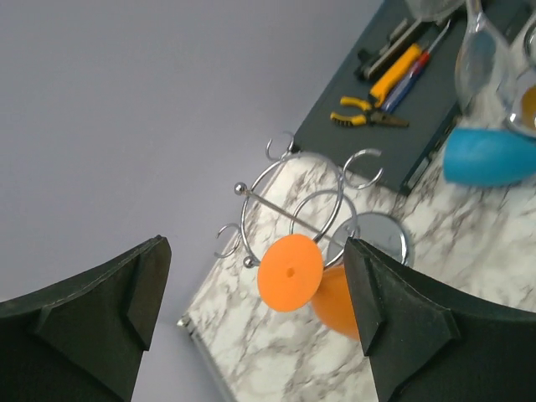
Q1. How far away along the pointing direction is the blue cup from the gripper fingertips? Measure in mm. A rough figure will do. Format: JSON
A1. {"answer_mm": 235}

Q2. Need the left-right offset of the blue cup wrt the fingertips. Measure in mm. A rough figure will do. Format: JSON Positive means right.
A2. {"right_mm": 282}

